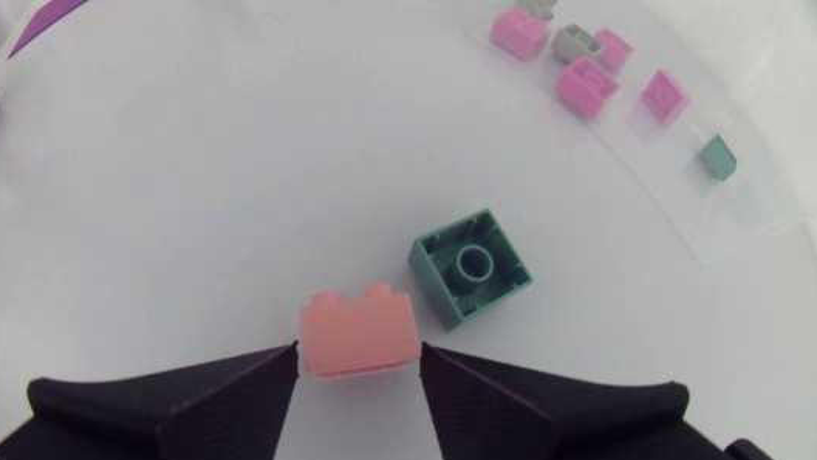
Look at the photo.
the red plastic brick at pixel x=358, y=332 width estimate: 0.8 inches
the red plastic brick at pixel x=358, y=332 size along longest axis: 1.2 inches
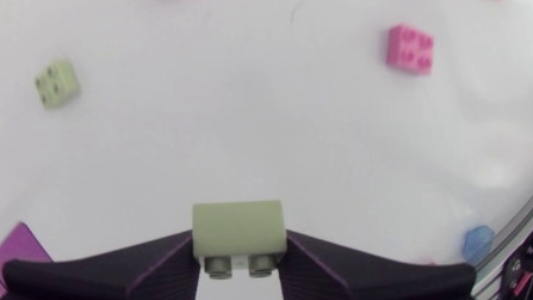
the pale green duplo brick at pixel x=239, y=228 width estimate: 0.7 inches
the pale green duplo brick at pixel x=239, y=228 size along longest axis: 1.2 inches
